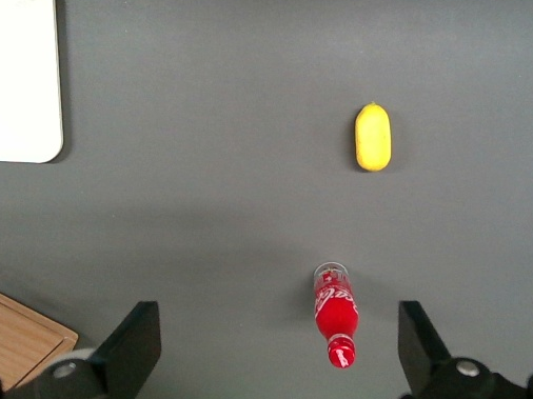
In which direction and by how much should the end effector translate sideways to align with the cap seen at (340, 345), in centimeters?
right: 5.0 centimeters
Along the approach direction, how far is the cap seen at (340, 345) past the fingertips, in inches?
9.6 inches
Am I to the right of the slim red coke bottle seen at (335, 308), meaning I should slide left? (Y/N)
N
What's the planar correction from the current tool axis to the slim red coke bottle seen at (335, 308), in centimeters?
right: 4.9 centimeters, down: 14.9 centimeters
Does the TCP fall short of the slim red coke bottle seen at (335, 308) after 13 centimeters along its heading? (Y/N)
Y
